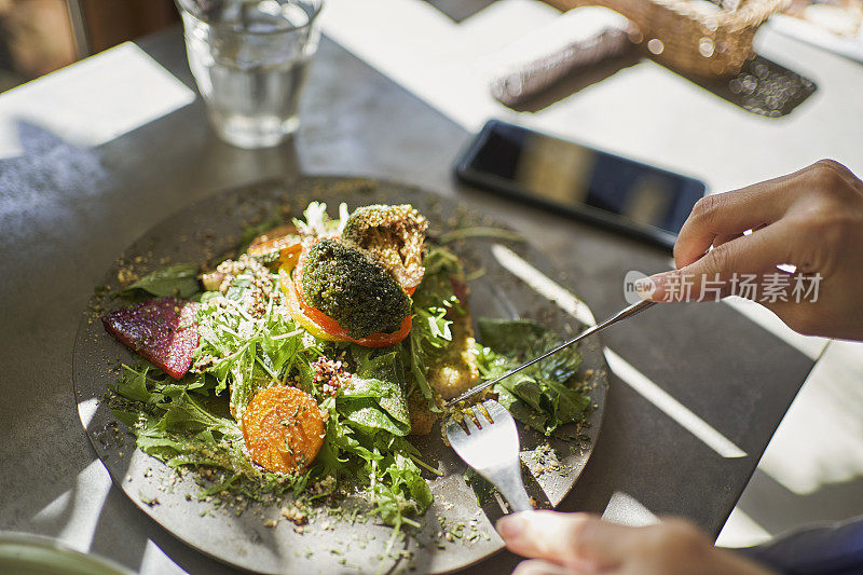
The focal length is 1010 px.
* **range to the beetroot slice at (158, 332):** 46.3 centimeters
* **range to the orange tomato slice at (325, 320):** 45.7 centimeters
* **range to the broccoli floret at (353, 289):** 44.4 centimeters
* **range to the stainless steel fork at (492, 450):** 43.7 centimeters
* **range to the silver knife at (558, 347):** 46.8 centimeters
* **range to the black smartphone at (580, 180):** 61.1 centimeters
